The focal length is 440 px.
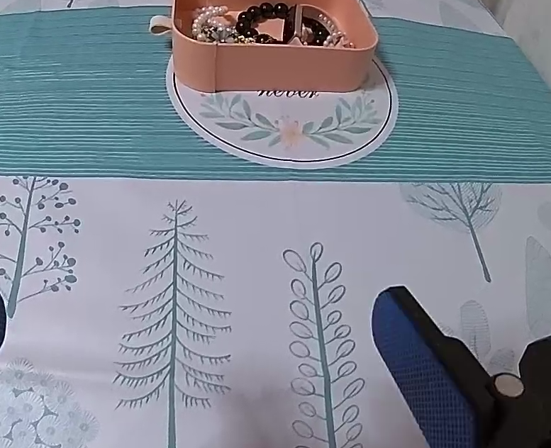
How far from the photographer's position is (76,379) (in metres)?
0.21

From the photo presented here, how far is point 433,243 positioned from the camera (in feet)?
0.97

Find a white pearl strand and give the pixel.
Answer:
[209, 20]

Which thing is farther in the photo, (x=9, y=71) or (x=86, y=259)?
(x=9, y=71)

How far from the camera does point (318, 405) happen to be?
0.753ft

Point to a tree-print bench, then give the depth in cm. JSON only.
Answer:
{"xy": [201, 252], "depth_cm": 26.7}

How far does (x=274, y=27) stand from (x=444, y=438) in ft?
1.32

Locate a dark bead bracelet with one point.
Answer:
(260, 17)

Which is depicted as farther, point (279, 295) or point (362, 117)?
point (362, 117)

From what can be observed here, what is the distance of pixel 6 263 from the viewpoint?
0.24 m

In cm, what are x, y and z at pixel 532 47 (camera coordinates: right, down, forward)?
(33.9, -20.1, 45.2)

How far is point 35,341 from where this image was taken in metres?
0.22

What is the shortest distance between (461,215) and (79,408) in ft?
0.94

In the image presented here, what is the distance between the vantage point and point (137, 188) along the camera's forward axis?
28.4 centimetres

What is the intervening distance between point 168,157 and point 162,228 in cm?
5.9

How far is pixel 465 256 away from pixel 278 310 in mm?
143

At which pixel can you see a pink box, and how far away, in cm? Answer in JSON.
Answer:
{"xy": [285, 66], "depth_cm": 33.1}

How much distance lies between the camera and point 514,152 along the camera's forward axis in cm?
36.2

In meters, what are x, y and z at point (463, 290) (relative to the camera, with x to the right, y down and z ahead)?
(0.131, 0.048, 0.280)

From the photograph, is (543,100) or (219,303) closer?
(219,303)

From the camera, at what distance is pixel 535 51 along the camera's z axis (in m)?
0.45
